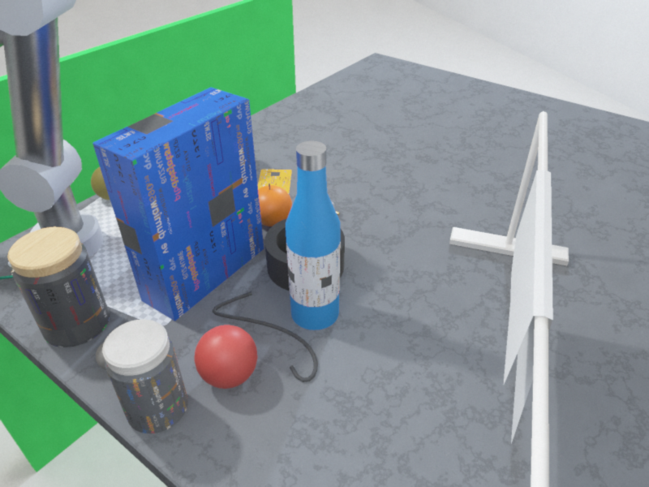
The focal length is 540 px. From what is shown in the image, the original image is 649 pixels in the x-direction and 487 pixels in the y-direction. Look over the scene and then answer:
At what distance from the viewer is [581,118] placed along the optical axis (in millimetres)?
1086

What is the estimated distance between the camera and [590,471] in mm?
508

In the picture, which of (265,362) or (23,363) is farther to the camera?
(23,363)

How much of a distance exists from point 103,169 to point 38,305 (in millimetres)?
166

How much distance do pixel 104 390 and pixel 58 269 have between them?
0.461 ft

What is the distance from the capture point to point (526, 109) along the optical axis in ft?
3.673

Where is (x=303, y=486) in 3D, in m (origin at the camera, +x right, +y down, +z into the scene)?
(-0.019, 0.226, 0.499)

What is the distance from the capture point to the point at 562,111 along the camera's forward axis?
1.113 m

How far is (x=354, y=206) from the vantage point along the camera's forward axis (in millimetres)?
850

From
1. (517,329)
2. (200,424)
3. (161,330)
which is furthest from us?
(200,424)

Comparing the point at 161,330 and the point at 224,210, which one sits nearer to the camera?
the point at 161,330

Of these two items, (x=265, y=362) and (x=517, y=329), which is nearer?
(x=517, y=329)

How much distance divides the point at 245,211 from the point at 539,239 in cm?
38.1

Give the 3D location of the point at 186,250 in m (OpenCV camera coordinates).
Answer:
(-0.162, 0.008, 0.631)

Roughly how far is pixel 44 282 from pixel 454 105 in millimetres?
879

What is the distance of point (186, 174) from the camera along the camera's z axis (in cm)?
58.6

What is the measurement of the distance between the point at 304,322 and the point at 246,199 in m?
0.177

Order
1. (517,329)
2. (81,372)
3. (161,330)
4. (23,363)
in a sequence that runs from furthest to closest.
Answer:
1. (23,363)
2. (81,372)
3. (161,330)
4. (517,329)

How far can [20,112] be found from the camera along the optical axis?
2.010 feet

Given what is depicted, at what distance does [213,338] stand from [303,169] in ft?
0.647

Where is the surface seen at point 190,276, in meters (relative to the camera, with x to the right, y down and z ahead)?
(-0.164, 0.040, 0.653)

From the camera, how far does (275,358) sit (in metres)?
0.615

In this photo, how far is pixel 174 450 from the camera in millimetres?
527
